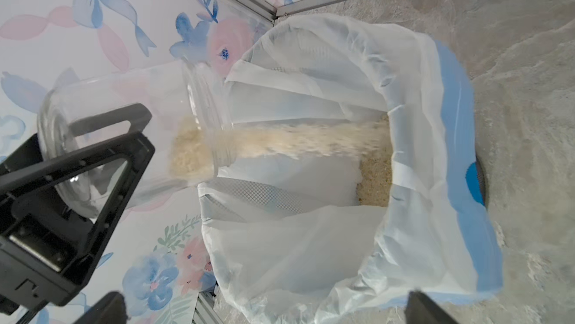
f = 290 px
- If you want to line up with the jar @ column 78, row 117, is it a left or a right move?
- Confirmed: left.
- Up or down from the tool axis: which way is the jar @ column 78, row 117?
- Shift up.
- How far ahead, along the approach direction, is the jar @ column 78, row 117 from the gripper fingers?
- Still 10.0 centimeters.
